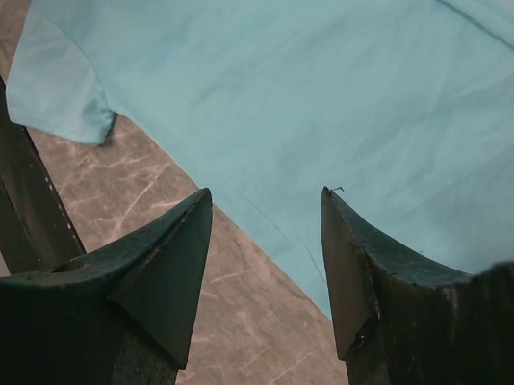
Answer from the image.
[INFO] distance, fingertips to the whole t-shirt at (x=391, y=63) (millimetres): 176
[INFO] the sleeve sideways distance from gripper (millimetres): 242 to the left
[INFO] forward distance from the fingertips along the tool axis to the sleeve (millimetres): 229
